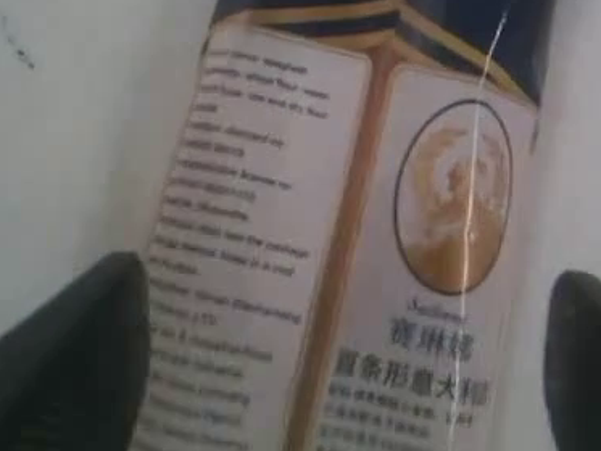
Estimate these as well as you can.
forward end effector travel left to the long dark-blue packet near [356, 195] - 0.068 metres
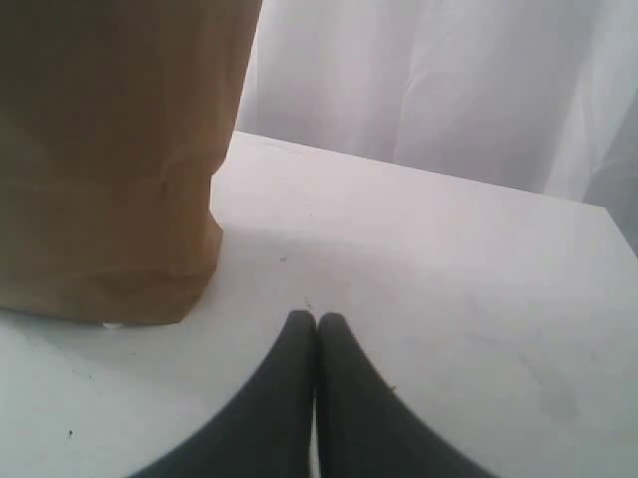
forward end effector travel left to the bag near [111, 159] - 0.182 metres
